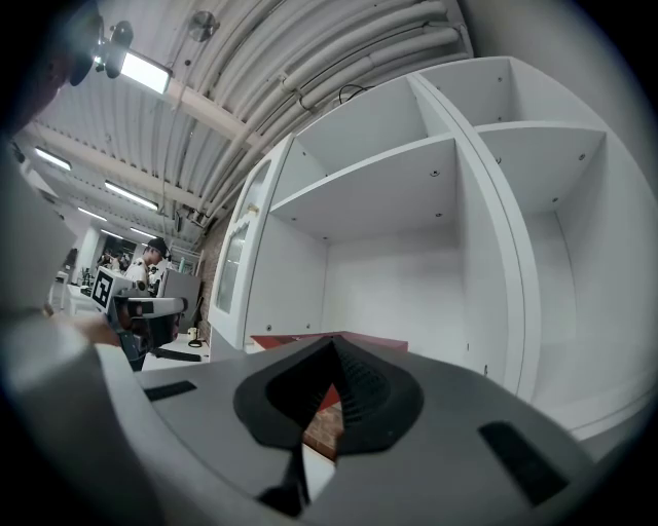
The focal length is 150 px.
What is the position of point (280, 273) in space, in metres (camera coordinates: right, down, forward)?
(-0.127, 0.029, 0.371)

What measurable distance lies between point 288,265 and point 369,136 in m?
0.469

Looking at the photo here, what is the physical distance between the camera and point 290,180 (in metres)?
0.411

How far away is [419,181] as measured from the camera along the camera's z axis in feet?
0.716

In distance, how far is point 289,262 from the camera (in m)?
0.397

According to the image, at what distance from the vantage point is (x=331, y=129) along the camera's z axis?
1.301 feet

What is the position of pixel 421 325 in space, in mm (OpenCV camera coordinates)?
(206, 146, 313)

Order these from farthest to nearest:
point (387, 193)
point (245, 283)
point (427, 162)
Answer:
point (245, 283), point (387, 193), point (427, 162)

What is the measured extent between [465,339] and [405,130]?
578mm

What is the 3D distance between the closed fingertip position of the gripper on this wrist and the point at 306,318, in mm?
347

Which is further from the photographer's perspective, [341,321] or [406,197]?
[341,321]

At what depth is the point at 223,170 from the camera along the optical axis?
50.23 inches

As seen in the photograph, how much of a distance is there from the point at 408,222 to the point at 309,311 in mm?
362

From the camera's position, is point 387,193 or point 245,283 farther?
point 245,283

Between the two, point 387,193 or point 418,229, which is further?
point 418,229

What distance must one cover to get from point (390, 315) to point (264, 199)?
424 millimetres

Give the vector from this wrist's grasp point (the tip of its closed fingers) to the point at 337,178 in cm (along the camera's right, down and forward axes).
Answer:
(1.7, -19.4, 13.4)

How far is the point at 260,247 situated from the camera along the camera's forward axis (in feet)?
1.093

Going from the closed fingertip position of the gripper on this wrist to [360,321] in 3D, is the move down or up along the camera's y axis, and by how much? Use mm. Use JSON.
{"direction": "down", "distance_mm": 108}

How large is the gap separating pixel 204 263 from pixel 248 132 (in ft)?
12.390

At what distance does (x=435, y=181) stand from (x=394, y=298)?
274 mm

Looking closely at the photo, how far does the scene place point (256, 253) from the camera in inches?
12.80

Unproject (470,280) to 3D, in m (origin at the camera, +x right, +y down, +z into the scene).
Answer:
(0.213, 0.029, 0.189)

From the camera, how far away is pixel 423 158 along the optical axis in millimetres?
177

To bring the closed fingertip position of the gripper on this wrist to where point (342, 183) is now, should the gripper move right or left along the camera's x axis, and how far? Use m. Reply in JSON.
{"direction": "right", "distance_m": 0.027}

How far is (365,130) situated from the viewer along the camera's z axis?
38.6 cm

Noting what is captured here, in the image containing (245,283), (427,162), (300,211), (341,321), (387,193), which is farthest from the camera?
(341,321)
